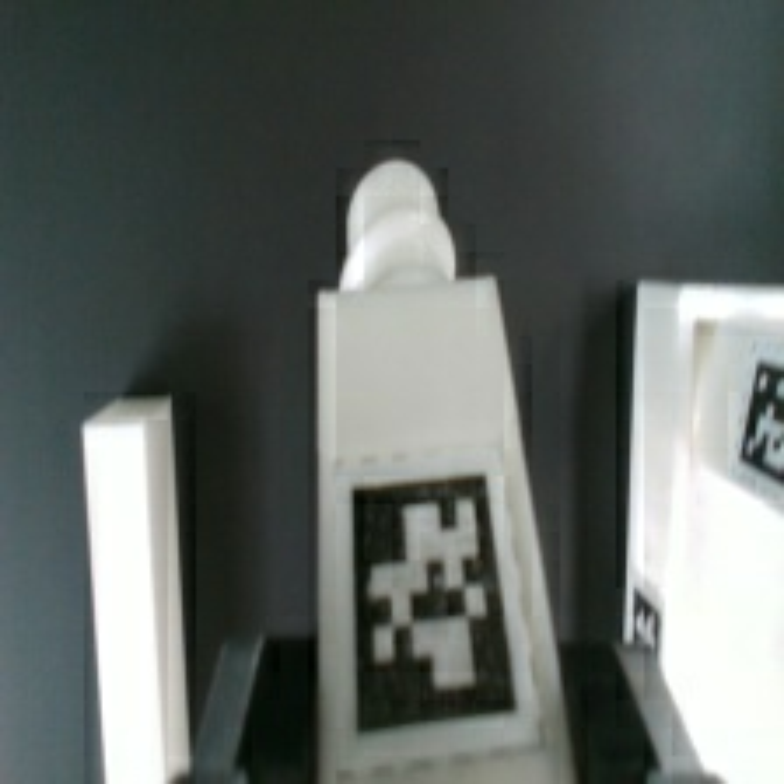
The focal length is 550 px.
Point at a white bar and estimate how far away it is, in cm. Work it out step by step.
Location: (131, 579)
Edges: (94, 593), (181, 588)
Span in pixels = sqrt((181 - 94)**2 + (593 - 588)**2) = 87 px
True span ~ 3.1 cm
Distance = focal length * true span / span in pixels = 550 * 3.1 / 87 = 19.6 cm
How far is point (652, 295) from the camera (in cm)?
22.0
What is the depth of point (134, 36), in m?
0.21
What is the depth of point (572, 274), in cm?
23.1
